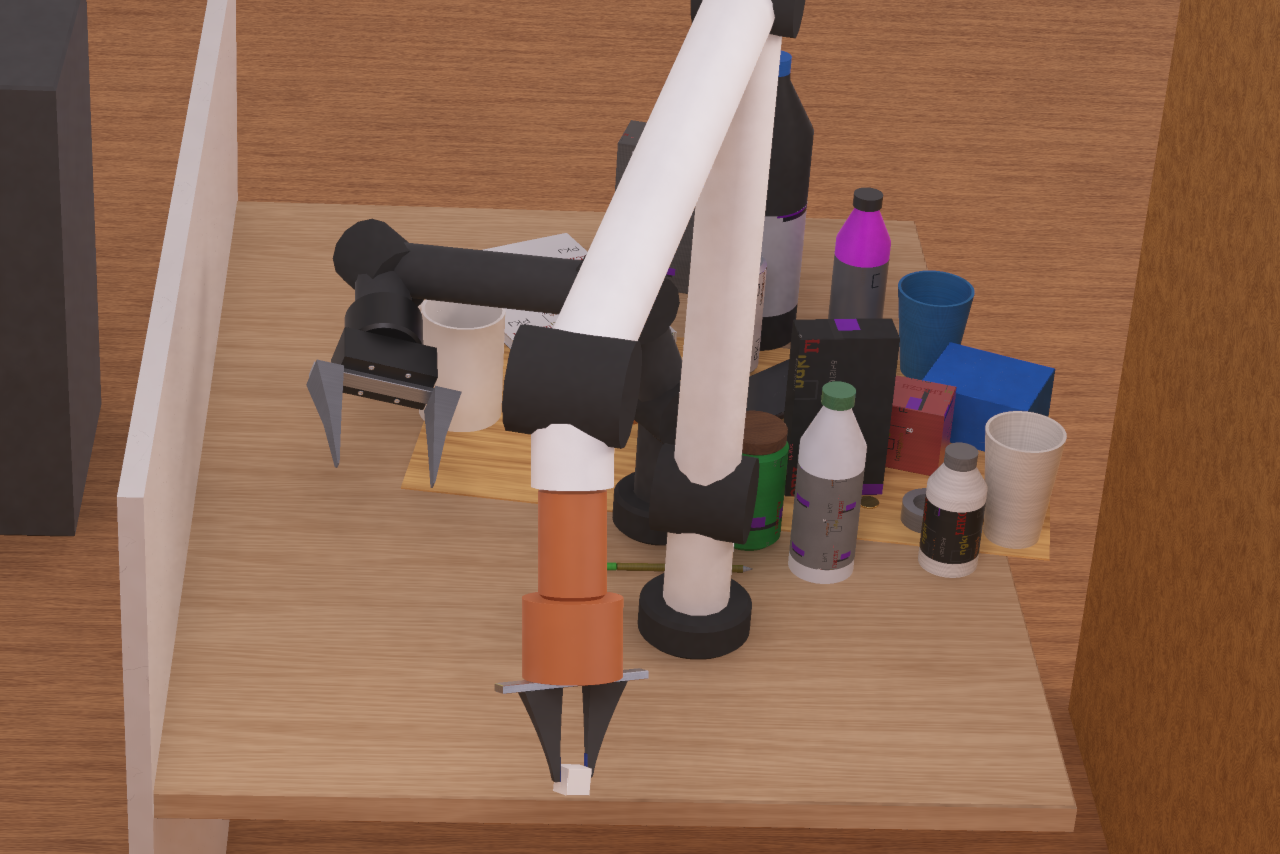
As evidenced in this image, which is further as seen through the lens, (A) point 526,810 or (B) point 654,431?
(B) point 654,431

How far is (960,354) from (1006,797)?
64.7cm

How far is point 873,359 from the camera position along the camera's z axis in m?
2.854

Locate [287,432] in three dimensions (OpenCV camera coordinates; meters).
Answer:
(-0.342, 0.005, 2.973)

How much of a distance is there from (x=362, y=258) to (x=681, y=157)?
24.87 inches

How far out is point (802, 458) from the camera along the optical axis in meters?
2.752

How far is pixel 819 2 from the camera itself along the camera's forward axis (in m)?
5.726

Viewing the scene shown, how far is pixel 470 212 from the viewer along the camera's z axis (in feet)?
11.157

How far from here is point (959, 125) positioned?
529.1 cm

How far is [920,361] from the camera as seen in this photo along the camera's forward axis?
10.207ft

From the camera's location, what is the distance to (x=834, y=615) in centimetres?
275.6

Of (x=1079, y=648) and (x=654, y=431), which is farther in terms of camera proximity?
(x=1079, y=648)

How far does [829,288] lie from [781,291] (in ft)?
0.561

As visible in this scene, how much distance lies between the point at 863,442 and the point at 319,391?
487 mm

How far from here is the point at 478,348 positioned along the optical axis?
294.5 centimetres

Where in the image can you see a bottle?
(828, 490)

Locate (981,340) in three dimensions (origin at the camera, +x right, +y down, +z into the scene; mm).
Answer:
(515, -131, 4631)

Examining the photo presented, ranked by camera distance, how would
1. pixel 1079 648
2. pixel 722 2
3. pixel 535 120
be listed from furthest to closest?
1. pixel 535 120
2. pixel 1079 648
3. pixel 722 2
